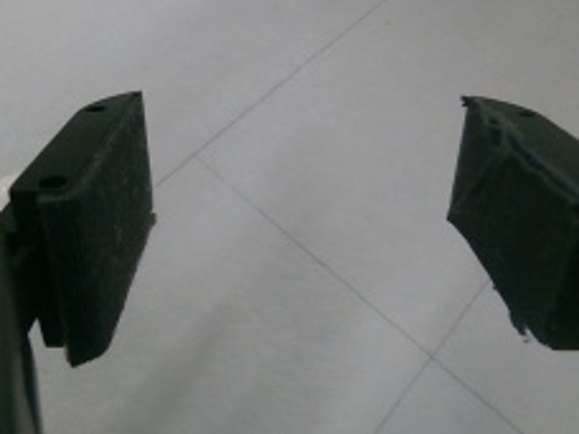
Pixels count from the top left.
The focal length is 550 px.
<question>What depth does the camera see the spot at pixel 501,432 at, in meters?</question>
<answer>0.146</answer>
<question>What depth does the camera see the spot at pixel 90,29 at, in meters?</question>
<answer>0.195</answer>
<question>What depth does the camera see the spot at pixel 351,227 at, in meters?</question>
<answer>0.169</answer>
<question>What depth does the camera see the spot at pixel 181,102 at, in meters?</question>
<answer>0.184</answer>
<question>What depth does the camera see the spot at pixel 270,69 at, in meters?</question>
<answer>0.194</answer>
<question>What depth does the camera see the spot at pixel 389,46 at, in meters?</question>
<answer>0.204</answer>
